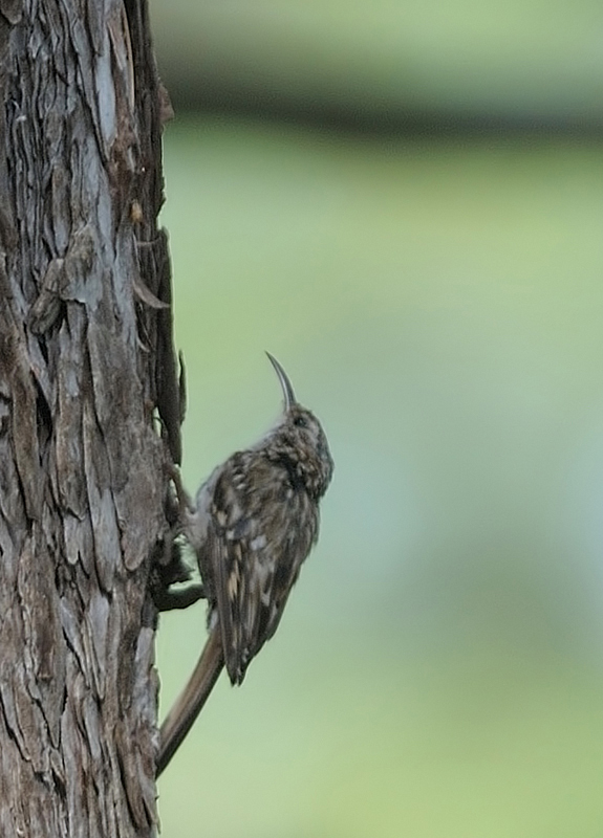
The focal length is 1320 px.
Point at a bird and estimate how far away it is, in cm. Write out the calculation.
Position in the image: (251, 547)
Endpoints: (159, 773), (292, 387)
Apparent span = √((292 - 159)² + (773 - 387)²) = 408 px
Actual span ≈ 11.3 cm
Distance = focal length × actual span / apparent span = 1320 × 11.3 / 408 = 36.6 cm
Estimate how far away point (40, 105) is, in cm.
29.6
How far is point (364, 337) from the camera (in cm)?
44.5
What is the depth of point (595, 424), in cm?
45.2
